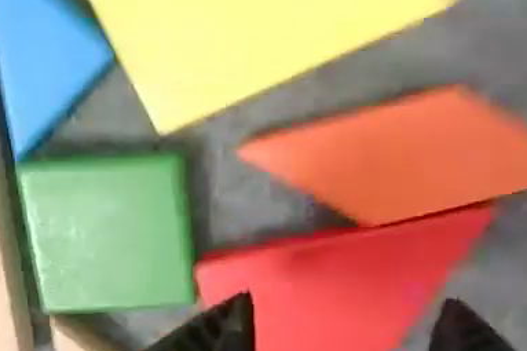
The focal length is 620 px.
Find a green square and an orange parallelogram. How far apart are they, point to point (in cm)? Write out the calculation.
Green square: at (106, 230), depth: about 14.3 cm
Orange parallelogram: at (416, 154), depth: about 13.7 cm
Offset in the image plane: about 7.1 cm
Depth offset = 14.3 - 13.7 = 0.6 cm
Straight-line distance = sqrt(offset in the image plane^2 + depth offset^2) = sqrt(7.1^2 + 0.6^2) = 7.1 cm
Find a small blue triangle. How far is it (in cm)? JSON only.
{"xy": [39, 43], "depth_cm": 13.3}
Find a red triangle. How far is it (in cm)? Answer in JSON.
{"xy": [335, 326], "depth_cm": 14.8}
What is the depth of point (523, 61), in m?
0.139
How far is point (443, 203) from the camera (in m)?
0.139
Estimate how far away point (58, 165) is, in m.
0.139
